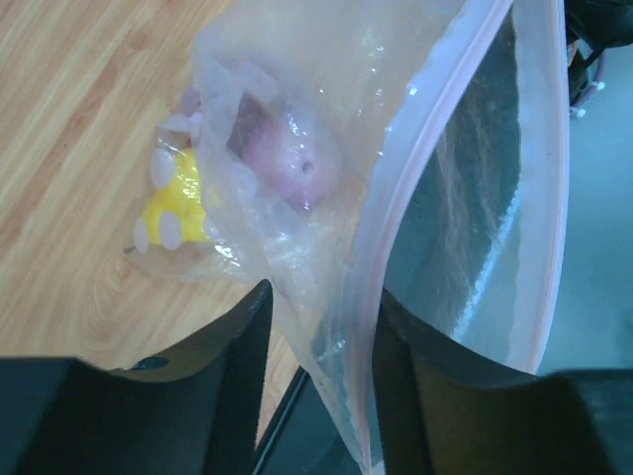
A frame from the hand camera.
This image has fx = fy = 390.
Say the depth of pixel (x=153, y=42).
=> 33.4 centimetres
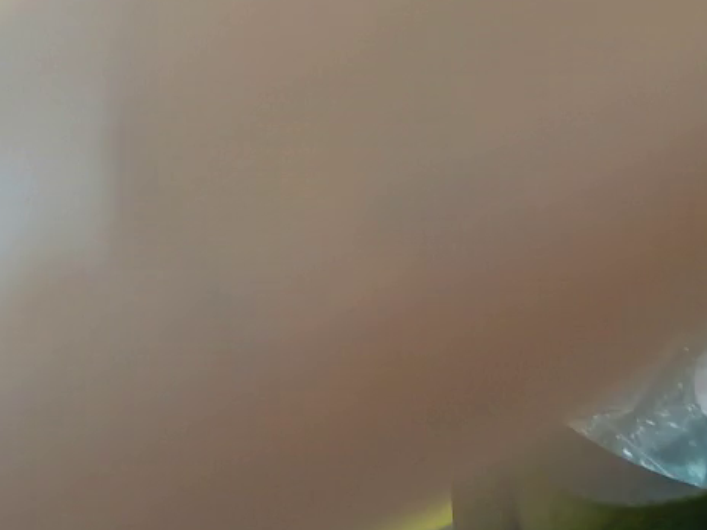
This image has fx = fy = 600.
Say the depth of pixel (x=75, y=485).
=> 6.2 centimetres
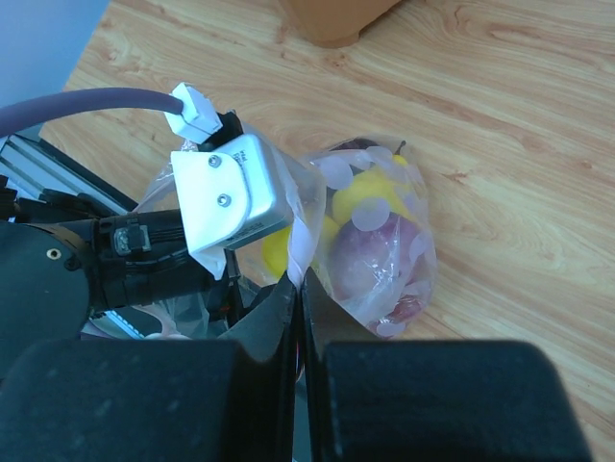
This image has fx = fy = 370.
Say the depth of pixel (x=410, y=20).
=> 41.4 centimetres
